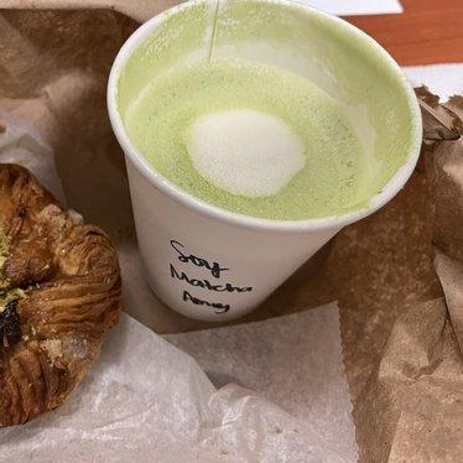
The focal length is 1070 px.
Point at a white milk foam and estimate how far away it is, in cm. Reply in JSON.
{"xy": [245, 151], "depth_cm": 32.0}
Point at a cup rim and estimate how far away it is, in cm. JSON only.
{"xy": [245, 218], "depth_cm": 28.5}
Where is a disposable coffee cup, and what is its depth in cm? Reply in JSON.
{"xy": [219, 237], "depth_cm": 30.2}
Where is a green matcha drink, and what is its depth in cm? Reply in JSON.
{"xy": [264, 112], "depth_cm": 33.3}
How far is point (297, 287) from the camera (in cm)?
37.4
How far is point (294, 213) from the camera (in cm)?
31.1
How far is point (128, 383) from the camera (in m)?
0.338
